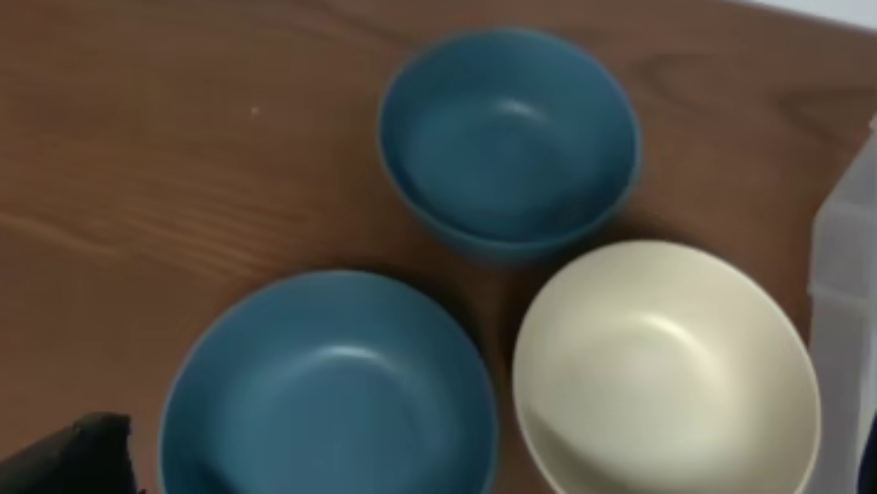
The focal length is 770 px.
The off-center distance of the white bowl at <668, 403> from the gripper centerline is 4.5 in to the right.
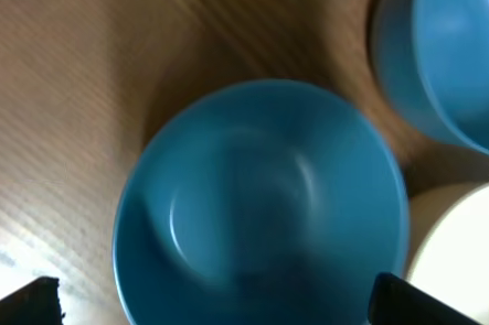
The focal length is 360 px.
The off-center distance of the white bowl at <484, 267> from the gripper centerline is 9.6 in to the right.
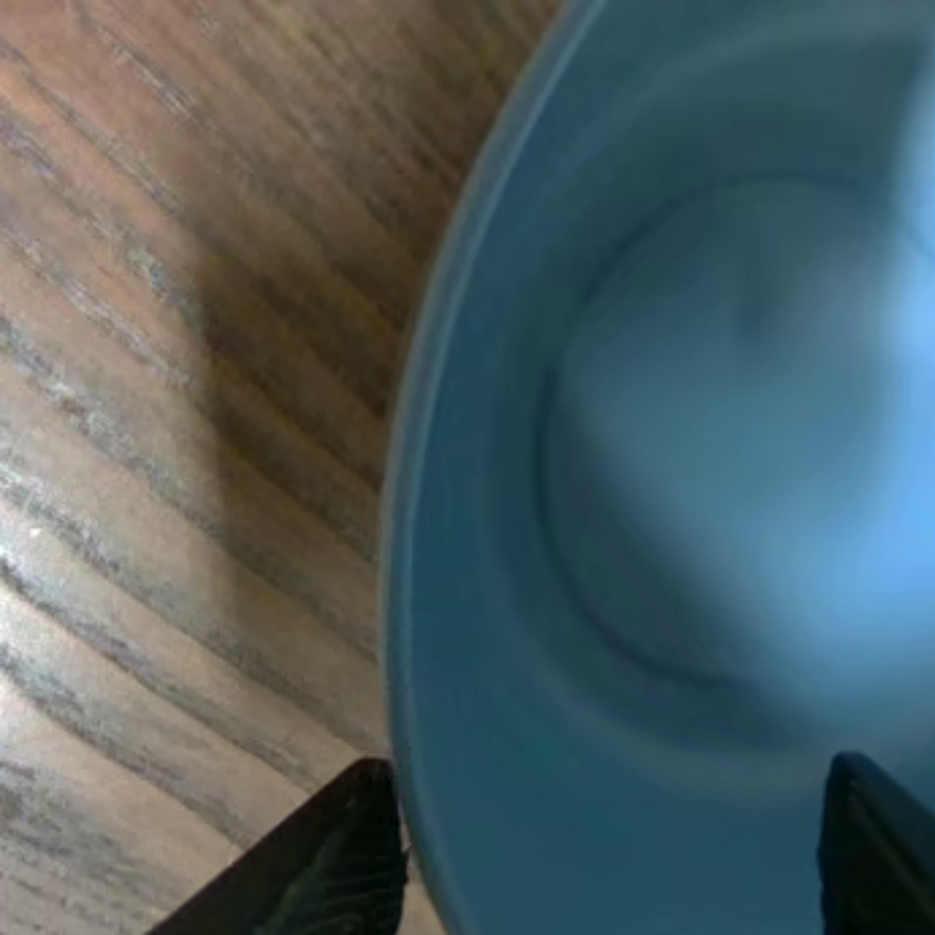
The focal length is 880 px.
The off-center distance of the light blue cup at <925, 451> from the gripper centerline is 2.4 in to the right.
